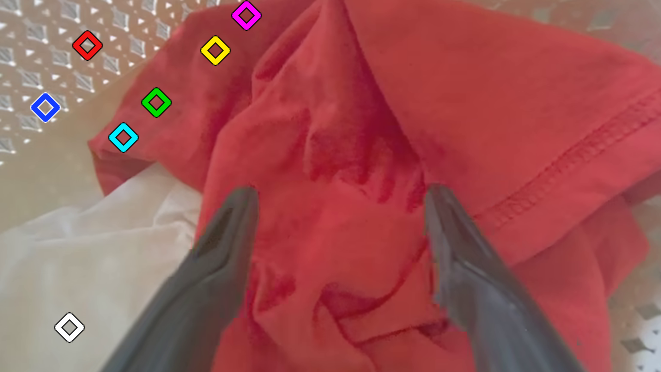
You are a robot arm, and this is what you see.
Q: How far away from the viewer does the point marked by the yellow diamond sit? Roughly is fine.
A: The depth of the point marked by the yellow diamond is 149 millimeters.
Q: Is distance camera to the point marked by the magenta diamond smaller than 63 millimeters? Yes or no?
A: No
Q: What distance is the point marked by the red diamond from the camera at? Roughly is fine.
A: The point marked by the red diamond lies at roughly 142 millimeters from the camera.
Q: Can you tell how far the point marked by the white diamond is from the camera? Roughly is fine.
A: The camera sees the point marked by the white diamond at a depth of 174 millimeters.
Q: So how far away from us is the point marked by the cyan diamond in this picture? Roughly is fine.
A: The camera sees the point marked by the cyan diamond at a depth of 156 millimeters.
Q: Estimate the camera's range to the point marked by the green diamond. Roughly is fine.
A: The scene depth at the point marked by the green diamond is 154 millimeters.
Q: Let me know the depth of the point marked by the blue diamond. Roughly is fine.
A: The estimated depth of the point marked by the blue diamond from the camera is 152 millimeters.
